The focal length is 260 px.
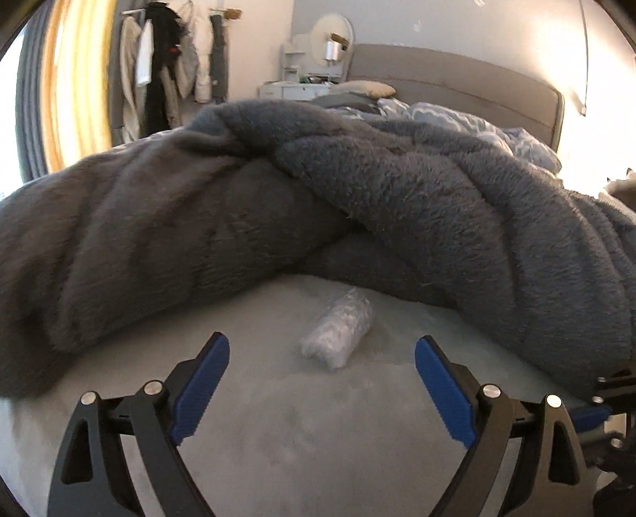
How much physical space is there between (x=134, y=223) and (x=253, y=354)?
4.65 inches

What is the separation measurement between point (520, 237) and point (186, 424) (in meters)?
0.217

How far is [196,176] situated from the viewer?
0.544 ft

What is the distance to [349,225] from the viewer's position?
218 mm

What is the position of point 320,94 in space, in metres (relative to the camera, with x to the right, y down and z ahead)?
(0.013, -1.175, 1.549)

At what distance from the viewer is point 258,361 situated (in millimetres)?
162

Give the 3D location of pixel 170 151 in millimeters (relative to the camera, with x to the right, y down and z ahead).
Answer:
(-115, -85, 162)

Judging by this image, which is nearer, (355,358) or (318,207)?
(355,358)

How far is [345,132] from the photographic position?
0.178 meters

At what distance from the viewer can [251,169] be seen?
20.0cm

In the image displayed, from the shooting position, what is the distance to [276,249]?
0.662 feet

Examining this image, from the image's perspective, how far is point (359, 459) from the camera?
107 millimetres

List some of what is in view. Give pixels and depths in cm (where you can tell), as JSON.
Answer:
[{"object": "pale grey bed", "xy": [280, 427], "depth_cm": 12.4}, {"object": "tan pillow", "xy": [370, 89], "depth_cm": 119.0}, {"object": "rack", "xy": [173, 75], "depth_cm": 112.3}, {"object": "round mirror", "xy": [332, 34]}]

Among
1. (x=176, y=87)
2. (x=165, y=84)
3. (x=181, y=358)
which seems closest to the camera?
(x=181, y=358)

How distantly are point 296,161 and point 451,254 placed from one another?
132mm

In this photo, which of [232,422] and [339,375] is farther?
[339,375]

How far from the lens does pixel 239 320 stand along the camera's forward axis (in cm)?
18.9

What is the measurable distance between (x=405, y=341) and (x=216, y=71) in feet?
6.075
